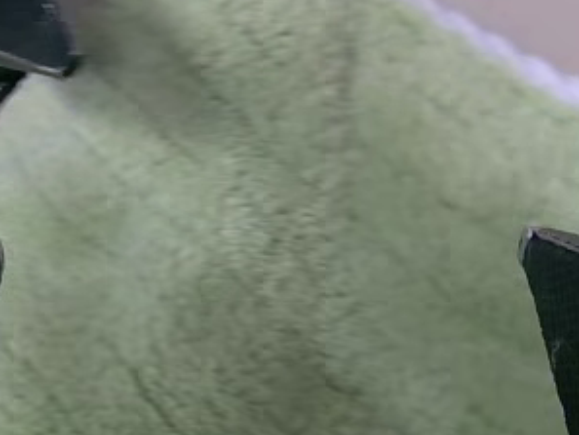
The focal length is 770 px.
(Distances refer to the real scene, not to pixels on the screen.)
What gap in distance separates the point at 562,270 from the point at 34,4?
0.312ft

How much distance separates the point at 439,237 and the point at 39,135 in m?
0.10

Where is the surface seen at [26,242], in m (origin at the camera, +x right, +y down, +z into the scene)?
(-0.057, 0.006, 0.163)

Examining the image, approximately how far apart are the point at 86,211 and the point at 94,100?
3.1cm

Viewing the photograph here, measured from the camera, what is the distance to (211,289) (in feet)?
0.48

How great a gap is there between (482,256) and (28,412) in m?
0.09

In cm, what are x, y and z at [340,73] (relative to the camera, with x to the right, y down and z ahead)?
(1.0, -3.1, 16.5)

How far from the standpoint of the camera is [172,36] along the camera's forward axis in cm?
17.7

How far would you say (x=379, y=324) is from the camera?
0.14 m

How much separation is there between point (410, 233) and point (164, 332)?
50mm

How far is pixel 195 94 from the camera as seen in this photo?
0.548 ft

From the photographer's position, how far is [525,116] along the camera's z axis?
16.2cm

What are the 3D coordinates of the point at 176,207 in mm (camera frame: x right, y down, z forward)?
(-23, -2, 156)

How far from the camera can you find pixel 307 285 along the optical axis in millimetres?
145

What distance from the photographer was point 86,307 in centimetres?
15.0

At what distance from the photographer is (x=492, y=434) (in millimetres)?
128

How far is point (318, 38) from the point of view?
0.555 ft

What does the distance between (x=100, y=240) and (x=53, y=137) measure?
0.113 feet
